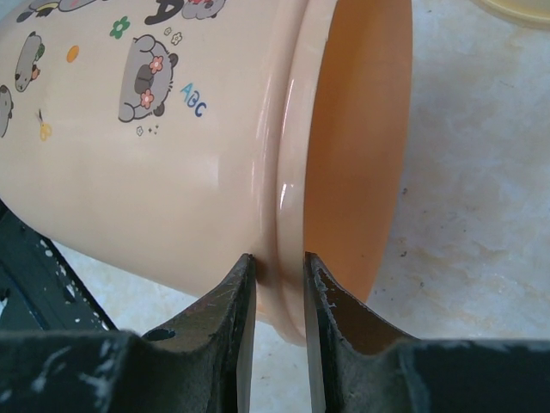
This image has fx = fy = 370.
Depth order question: does the point at (296, 298) come after the point at (383, 52) going away from the camera?
Nope

Depth order question: does the point at (144, 210) come after the point at (513, 165) going away from the camera?
Nope

Depth order question: does the point at (234, 40) come after the point at (324, 281) going away from the camera?
Yep

The point at (466, 240) is how far from the camera?
Roughly 0.305 meters

How long would a straight line from the point at (296, 298) to the point at (466, 240) be?
Roughly 0.221 meters

What's the spatial distance between the point at (513, 165) and the point at (324, 281)?
Roughly 0.277 meters

